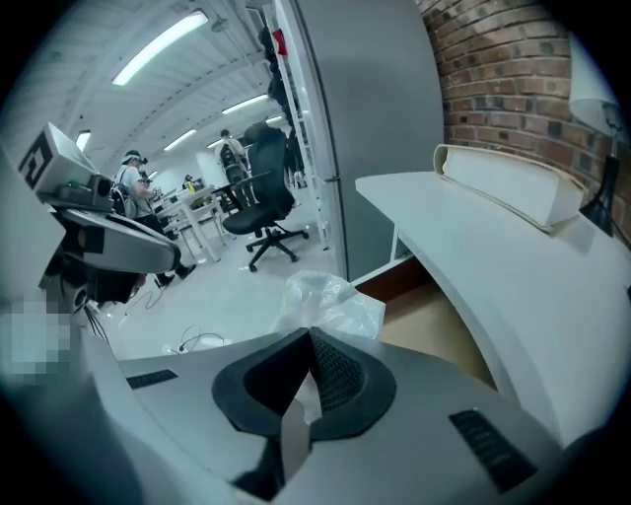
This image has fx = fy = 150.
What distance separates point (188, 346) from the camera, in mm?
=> 762 mm
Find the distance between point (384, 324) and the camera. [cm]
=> 26.7 cm
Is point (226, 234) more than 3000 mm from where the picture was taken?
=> no
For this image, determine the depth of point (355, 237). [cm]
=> 67.0 cm
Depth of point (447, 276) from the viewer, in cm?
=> 5.8 cm
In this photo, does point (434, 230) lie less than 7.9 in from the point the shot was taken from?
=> yes
